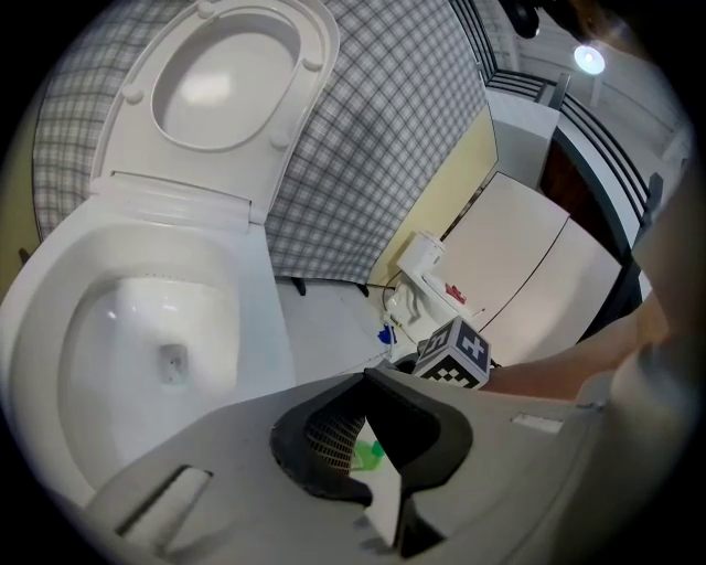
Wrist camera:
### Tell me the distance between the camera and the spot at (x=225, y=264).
0.206 meters.

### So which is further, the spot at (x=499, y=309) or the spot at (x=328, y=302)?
The spot at (x=499, y=309).

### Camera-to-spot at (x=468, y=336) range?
0.171 meters.

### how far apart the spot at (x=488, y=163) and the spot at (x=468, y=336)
1.844 meters.

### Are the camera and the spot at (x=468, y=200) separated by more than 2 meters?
No.

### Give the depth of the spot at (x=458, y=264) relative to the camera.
1.514 meters.

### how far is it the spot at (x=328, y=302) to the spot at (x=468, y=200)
1.568 meters.

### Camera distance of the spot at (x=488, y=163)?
1.095 meters.

